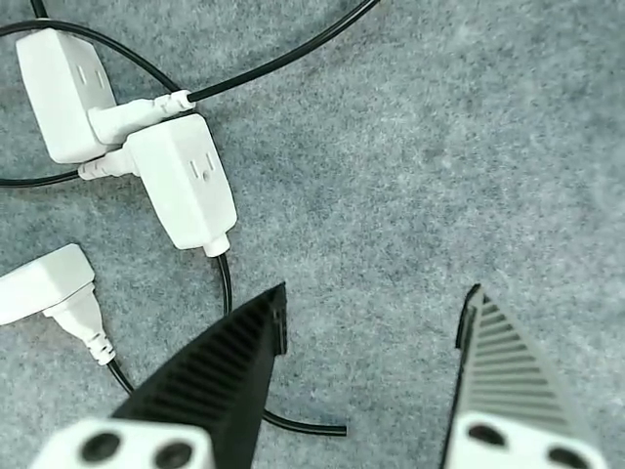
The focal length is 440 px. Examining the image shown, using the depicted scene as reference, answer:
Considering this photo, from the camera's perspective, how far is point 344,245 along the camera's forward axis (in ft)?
0.615

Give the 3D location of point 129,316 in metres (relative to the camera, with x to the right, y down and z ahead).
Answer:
(-0.090, 0.040, 0.218)

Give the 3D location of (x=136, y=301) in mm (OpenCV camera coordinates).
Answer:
(-86, 33, 215)

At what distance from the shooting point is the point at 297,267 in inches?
7.64

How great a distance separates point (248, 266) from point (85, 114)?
3.47 inches

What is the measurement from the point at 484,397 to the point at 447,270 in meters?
0.102

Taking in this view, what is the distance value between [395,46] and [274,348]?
4.66 inches

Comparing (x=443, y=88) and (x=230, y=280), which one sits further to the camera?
(x=230, y=280)

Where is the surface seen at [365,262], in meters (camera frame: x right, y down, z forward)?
(0.023, 0.012, 0.187)

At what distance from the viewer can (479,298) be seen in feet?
0.377

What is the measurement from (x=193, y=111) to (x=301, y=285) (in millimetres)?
87

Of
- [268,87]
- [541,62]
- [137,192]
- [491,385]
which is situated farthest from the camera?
[137,192]

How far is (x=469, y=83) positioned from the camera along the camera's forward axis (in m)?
0.163

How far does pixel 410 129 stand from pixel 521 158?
0.139ft

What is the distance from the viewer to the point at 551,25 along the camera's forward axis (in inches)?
6.03

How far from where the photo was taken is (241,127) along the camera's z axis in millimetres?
184

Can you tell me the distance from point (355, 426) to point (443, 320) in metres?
0.067

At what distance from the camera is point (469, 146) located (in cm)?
16.8

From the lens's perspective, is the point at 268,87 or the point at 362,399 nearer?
the point at 268,87

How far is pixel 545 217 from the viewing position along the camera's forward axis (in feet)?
0.552

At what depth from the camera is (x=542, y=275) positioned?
174 millimetres

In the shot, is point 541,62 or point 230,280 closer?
point 541,62

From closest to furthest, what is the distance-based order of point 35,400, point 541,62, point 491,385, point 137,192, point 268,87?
point 491,385
point 541,62
point 268,87
point 137,192
point 35,400
